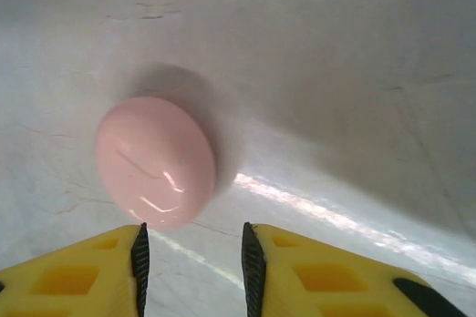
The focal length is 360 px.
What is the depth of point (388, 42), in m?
0.088
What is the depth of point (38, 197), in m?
0.207
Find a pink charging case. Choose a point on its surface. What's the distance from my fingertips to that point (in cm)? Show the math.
Where the fingertips would meet: at (194, 242), depth ~ 9.3 cm
Pink charging case: at (155, 162), depth ~ 11.8 cm
Ahead = object depth - fingertip depth = 11.8 - 9.3 = 2.5 cm
Right of the fingertips ~ -1.3 cm
Down from the fingertips ~ -1.7 cm
Distance = sqrt(ahead**2 + right**2 + down**2) = sqrt(2.5**2 + (-1.3)**2 + (-1.7)**2) = 3.3 cm
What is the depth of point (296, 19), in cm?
9.9
